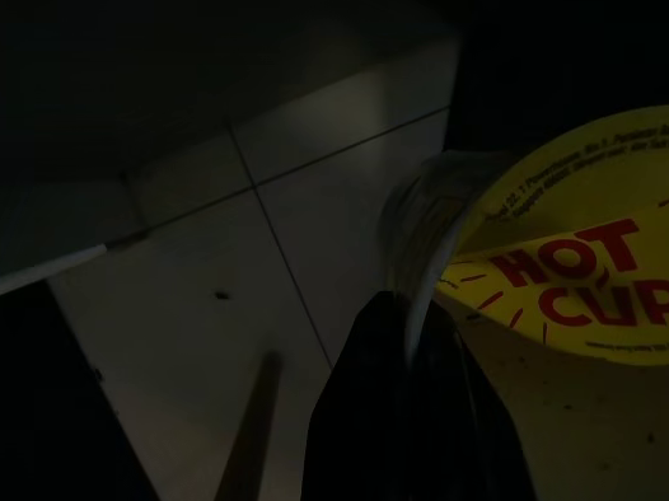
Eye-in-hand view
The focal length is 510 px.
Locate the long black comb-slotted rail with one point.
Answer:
I can't spot any long black comb-slotted rail.
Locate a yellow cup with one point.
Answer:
(613, 323)
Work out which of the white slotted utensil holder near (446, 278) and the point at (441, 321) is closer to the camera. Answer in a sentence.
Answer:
I can't answer that: there isn't a white slotted utensil holder in the photo.
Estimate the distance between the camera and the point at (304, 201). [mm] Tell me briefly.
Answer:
699 mm or so.
